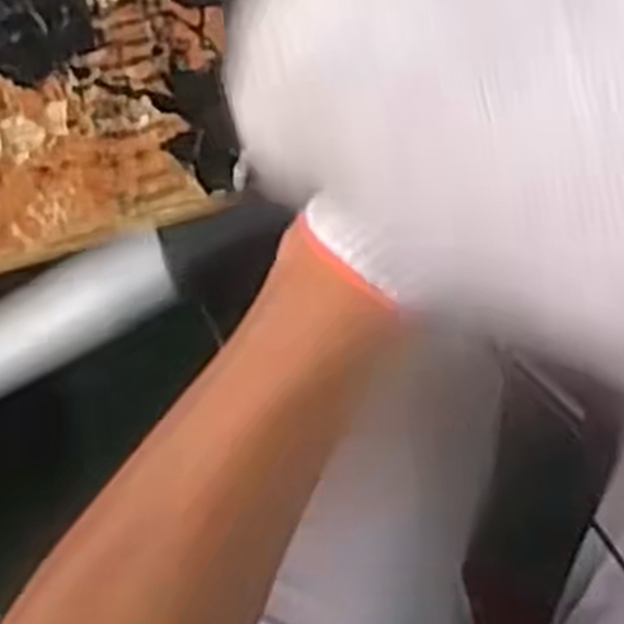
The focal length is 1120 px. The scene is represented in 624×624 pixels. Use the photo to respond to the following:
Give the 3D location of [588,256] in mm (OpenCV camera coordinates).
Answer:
(38, -8, 159)

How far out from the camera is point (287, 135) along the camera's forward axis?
17.3 cm

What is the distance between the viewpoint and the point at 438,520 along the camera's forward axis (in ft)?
2.079

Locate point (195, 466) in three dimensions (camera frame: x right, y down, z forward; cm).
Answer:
(-3.9, 5.0, 37.6)

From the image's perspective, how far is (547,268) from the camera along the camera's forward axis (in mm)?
163

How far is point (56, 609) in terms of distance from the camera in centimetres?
37.6

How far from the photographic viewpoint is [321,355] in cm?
37.1

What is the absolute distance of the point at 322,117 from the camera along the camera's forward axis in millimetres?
170

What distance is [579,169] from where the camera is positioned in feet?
0.502

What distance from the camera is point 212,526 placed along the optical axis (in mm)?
374

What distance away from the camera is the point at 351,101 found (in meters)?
0.167

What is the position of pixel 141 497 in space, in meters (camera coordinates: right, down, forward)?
(-0.058, 0.061, 0.380)
